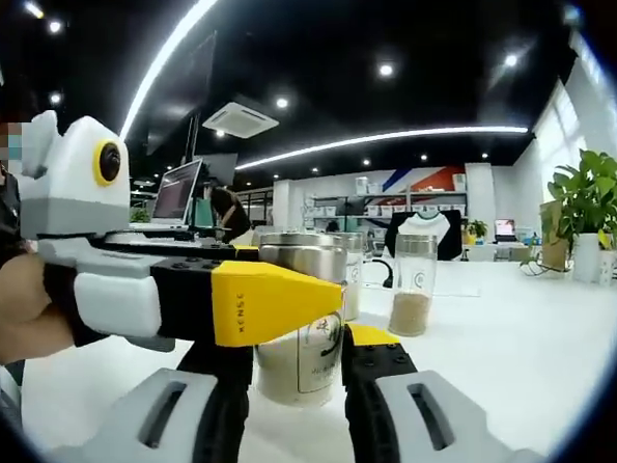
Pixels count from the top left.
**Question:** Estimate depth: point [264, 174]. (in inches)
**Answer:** 220.6 inches from the camera.

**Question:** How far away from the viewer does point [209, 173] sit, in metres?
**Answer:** 1.863 metres.

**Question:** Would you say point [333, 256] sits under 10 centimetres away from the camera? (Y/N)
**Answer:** Y

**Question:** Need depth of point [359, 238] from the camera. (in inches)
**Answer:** It's about 11.2 inches away.

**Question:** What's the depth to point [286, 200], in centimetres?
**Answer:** I'd say 573.4 centimetres.

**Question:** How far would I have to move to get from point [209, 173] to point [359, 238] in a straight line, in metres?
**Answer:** My estimate is 1.943 metres.

